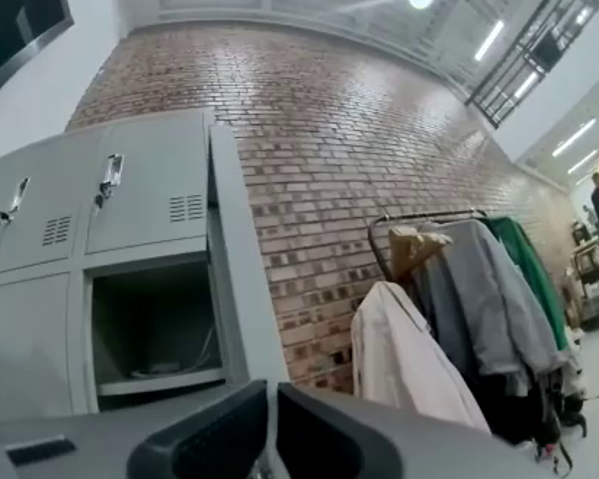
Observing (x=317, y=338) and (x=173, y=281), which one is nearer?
(x=173, y=281)

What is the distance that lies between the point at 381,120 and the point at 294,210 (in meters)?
1.358

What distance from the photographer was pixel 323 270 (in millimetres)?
896

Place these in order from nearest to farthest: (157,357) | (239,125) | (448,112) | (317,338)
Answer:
(157,357)
(317,338)
(239,125)
(448,112)

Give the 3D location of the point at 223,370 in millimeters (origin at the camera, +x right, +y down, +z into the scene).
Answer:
(-127, 223, 319)

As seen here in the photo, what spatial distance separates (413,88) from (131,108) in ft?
10.985

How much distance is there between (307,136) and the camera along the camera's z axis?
4.291 feet

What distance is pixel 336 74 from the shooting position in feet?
6.646

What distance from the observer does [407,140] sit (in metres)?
1.705

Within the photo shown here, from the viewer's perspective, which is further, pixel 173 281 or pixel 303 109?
pixel 303 109

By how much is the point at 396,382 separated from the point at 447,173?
1774 millimetres

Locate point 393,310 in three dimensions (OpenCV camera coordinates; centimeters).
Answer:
(28.3, 20.6, 61.4)

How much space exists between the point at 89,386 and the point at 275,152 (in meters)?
1.200

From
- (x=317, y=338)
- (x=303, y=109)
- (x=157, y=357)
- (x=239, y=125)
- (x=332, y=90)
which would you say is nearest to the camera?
(x=157, y=357)

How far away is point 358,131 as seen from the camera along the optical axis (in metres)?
1.513

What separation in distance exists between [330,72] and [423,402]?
104.51 inches

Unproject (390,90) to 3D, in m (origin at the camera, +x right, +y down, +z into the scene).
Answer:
(1.061, -1.701, 2.248)

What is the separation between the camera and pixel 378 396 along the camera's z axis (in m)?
0.508

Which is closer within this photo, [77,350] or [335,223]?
[77,350]

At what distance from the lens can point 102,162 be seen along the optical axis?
1.298 ft

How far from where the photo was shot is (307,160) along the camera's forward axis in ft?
3.915

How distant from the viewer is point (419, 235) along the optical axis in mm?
632

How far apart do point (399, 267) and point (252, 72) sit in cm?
187.2
